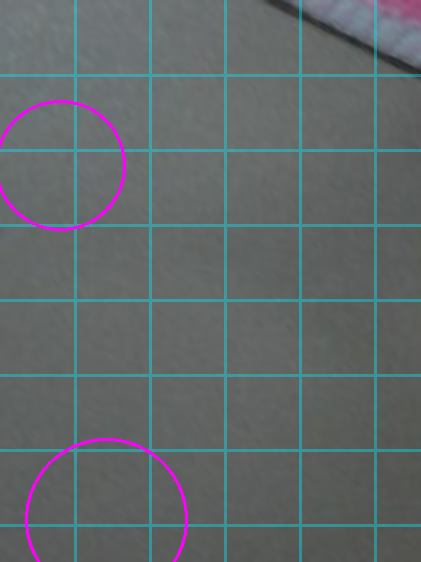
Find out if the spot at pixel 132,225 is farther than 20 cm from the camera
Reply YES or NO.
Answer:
NO
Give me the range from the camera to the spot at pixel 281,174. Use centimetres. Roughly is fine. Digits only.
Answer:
16
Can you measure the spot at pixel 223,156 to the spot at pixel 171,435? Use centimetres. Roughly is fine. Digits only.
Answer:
5
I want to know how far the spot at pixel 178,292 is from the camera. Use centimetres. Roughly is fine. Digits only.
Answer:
16
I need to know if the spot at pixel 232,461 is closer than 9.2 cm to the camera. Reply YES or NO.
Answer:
NO
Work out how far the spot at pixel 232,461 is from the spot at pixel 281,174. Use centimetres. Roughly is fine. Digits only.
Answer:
5
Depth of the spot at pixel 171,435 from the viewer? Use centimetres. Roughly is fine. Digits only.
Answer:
15
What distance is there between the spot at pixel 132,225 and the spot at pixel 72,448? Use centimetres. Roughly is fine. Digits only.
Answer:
4
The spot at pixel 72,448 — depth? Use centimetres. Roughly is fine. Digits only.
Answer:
15
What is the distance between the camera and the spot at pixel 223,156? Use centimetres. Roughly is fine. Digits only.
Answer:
17
